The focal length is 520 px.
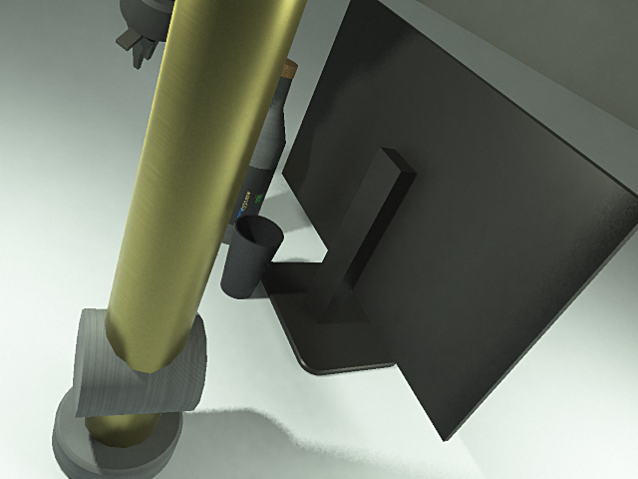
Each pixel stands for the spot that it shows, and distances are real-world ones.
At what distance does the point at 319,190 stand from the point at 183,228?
1.615ft

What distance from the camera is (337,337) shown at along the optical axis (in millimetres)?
760

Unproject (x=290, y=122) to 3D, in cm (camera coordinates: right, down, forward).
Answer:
(-7.3, -30.2, 134.7)

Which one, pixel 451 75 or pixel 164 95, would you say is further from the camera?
pixel 451 75

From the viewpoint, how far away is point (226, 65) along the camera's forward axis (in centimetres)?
28.7

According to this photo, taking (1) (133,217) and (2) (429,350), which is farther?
(2) (429,350)

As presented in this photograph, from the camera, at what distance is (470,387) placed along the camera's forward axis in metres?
0.557

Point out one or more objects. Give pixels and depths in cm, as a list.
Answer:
- cup (249, 254): 70.2 cm
- monitor (435, 221): 61.0 cm

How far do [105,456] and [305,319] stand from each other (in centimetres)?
34.5

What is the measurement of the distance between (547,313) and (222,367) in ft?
1.259

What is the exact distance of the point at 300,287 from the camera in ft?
2.684

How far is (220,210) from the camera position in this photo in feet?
1.156

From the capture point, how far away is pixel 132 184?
2.888 feet

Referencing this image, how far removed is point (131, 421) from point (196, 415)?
128 mm

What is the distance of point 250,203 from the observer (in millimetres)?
809

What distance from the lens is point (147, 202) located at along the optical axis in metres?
0.345

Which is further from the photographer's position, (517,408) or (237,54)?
(517,408)

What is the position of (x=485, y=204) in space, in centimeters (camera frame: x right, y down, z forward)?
(17.5, -3.7, 54.8)
